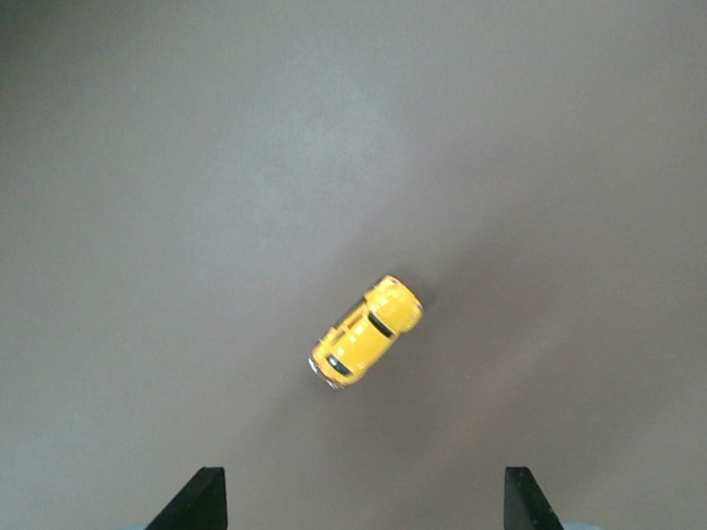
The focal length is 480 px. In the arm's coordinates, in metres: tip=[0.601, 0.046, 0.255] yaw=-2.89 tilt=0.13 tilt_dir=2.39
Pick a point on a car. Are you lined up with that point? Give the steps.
Car: at (365, 332)
Spot straight below the gripper: (363, 318)
Error right in the image: about 0.001 m
Error up in the image: about -0.011 m
Image right, in the arm's axes = (cos(yaw), sin(yaw)) = (cos(-2.89), sin(-2.89)) = (-0.969, -0.249)
Image up, in the arm's axes = (-sin(yaw), cos(yaw)) = (0.249, -0.969)
Move = error right * image right + error up * image up = 0.001 * (-0.969, -0.249) + (-0.011) * (0.249, -0.969) = (-0.004, 0.010) m
New position = tip + move = (0.601, 0.046) + (-0.004, 0.010) = (0.597, 0.056) m
Length of the move = sqrt((-0.004)^2 + 0.010^2) = 0.011 m
Lined up (within 0.02 m)? 0.011 < 0.02, so yes
